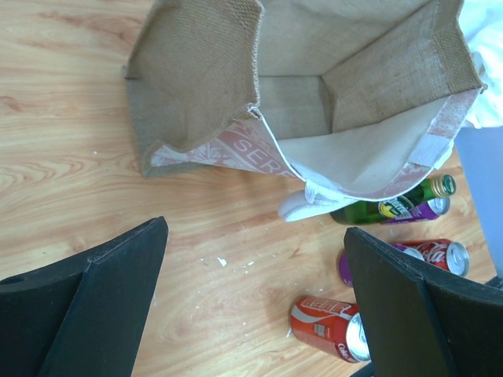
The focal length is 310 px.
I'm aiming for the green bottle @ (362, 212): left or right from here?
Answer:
Right, no doubt.
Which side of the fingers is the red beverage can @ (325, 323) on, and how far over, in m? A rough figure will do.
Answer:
Close to 0.08 m to the right.
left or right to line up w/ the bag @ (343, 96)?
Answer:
Right, that's it.
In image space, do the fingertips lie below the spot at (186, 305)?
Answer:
No.
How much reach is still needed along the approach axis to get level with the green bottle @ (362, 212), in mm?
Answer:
The green bottle @ (362, 212): 185 mm.
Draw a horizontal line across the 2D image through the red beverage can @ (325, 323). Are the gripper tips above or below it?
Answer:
The gripper tips appear above the red beverage can @ (325, 323) in the 2D image.
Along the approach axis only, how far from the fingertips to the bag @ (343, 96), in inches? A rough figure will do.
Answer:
Something like 13 in.
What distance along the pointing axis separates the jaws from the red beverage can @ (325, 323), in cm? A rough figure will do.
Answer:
Looks like 3 cm.
